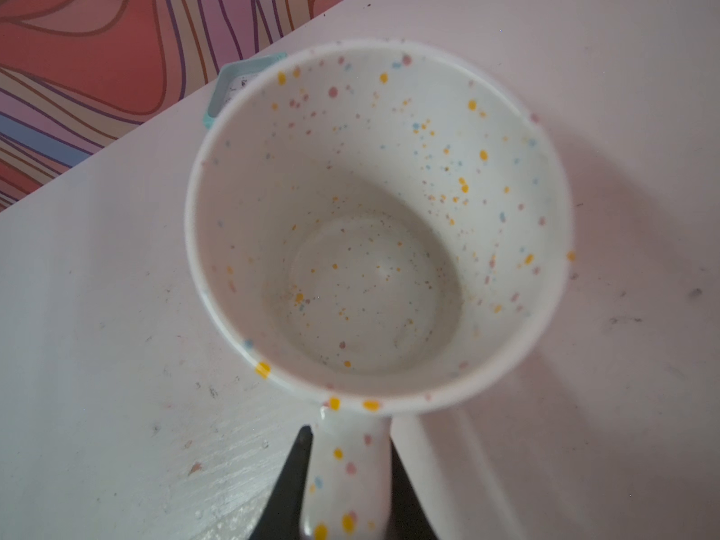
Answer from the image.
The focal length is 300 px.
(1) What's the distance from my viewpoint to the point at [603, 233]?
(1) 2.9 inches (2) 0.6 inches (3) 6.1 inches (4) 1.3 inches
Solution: (3) 6.1 inches
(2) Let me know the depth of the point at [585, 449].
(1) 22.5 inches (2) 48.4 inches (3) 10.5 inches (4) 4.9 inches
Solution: (4) 4.9 inches
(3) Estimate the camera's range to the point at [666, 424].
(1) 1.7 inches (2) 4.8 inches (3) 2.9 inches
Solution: (2) 4.8 inches
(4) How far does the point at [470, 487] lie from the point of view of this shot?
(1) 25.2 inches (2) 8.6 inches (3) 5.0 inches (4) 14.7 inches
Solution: (3) 5.0 inches
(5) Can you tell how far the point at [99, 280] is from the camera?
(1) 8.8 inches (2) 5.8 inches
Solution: (1) 8.8 inches
